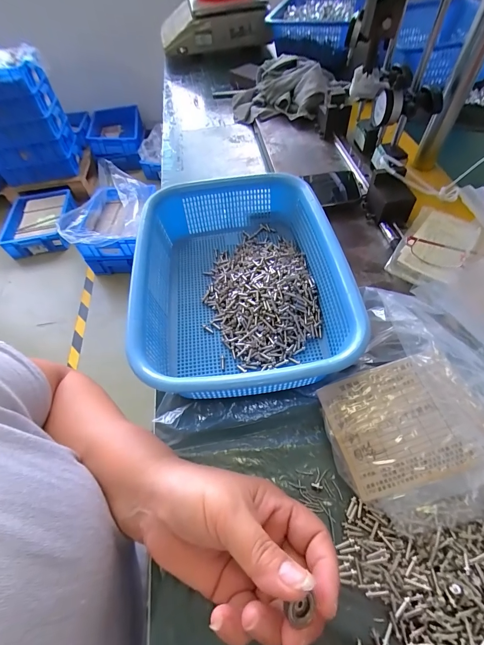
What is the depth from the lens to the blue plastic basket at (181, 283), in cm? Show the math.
Opposite edges: (127, 321), (369, 321)
True size across the line of sight: about 27.3 cm
Apparent size = 369 - 127 = 242 px
Focal length: about 310 px
Depth = focal length * true size / apparent size = 310 * 27.3 / 242 = 35.0 cm
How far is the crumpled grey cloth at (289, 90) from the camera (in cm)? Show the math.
Opposite edges: (234, 95), (327, 89)
True size across the line of sight: about 18.3 cm
Apparent size = sqrt((327 - 234)^2 + (95 - 89)^2) = 93 px
Depth = focal length * true size / apparent size = 310 * 18.3 / 93 = 61.0 cm
